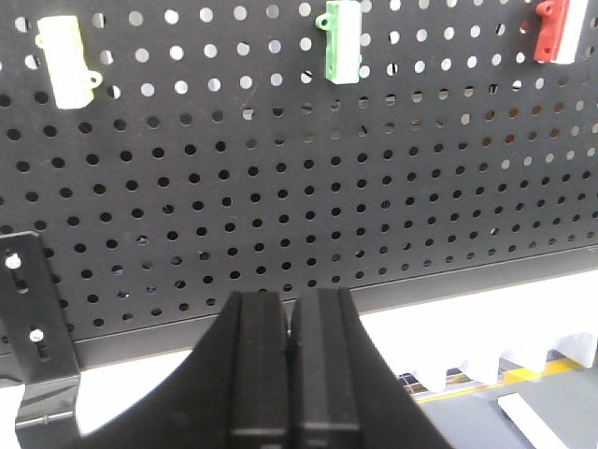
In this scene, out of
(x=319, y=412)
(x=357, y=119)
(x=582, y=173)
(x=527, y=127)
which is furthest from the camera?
(x=582, y=173)

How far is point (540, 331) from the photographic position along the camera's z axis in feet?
1.05

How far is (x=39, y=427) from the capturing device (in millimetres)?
246

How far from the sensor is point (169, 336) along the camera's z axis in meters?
0.29

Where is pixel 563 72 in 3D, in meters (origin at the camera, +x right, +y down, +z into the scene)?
(0.167, -0.079, 0.283)

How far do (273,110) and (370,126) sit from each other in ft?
0.19

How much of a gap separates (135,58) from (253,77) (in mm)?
58

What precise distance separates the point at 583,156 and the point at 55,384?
36.1cm

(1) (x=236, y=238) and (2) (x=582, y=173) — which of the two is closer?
(1) (x=236, y=238)

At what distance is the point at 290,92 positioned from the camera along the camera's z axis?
247 millimetres

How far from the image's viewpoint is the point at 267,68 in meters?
0.24

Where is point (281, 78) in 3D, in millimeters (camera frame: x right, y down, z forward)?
(-4, -66, 243)

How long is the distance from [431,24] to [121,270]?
0.22 m

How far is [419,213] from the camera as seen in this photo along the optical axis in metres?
0.30

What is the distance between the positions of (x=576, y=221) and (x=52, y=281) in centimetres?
34.3

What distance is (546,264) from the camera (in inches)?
13.26

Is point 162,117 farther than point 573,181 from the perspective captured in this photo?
No

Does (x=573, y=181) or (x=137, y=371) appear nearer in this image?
(x=137, y=371)

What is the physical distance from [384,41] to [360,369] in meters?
0.21

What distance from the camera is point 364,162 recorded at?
27.4cm

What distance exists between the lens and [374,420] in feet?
0.23

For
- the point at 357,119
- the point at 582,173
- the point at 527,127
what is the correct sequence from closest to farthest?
the point at 357,119 → the point at 527,127 → the point at 582,173

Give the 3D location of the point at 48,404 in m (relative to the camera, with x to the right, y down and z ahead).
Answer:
(-0.133, 0.111, 0.255)
